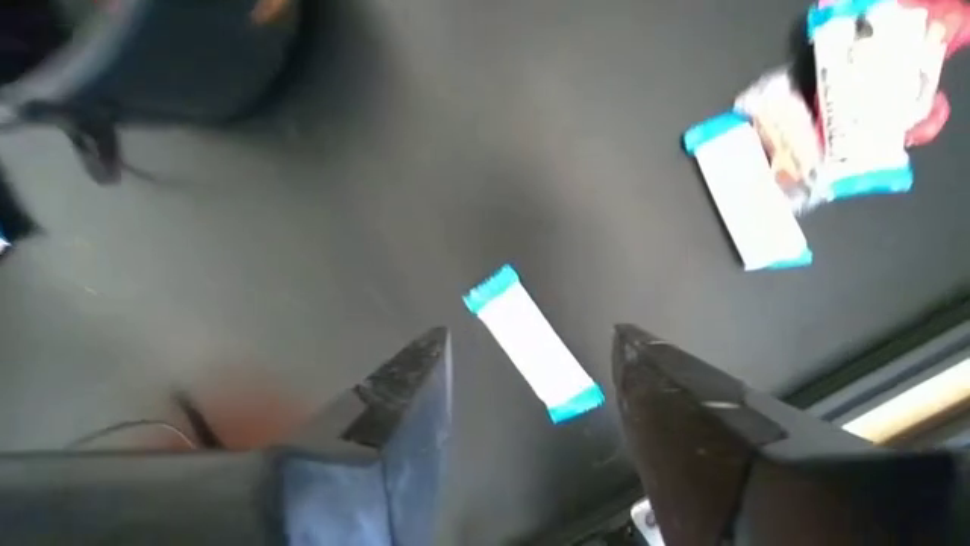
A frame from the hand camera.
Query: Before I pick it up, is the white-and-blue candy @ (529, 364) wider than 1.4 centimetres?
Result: yes
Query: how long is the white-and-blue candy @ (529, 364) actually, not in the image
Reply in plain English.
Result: The maximum extent of the white-and-blue candy @ (529, 364) is roughly 9.7 centimetres.
